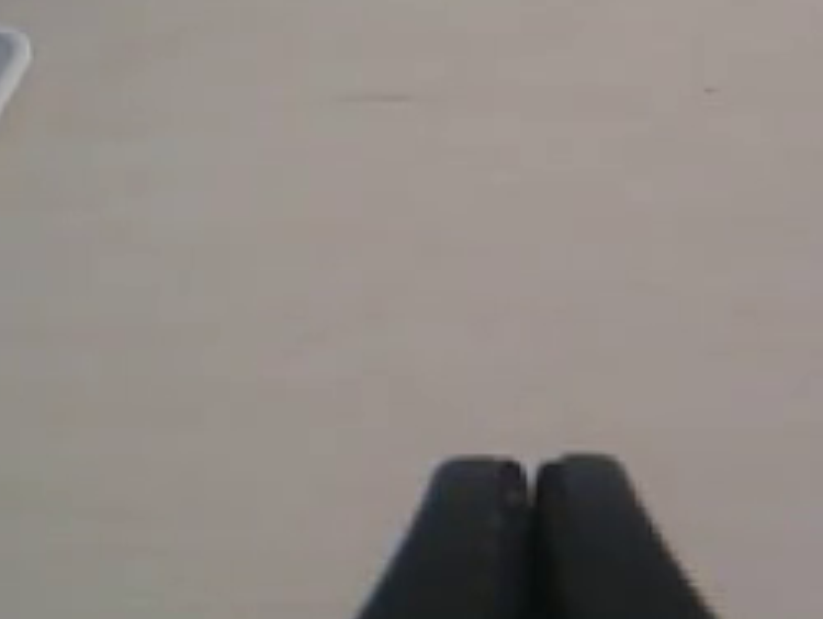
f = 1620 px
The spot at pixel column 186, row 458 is 0.000 m above the table.
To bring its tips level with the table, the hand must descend 0.196 m.
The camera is 0.286 m above the table.
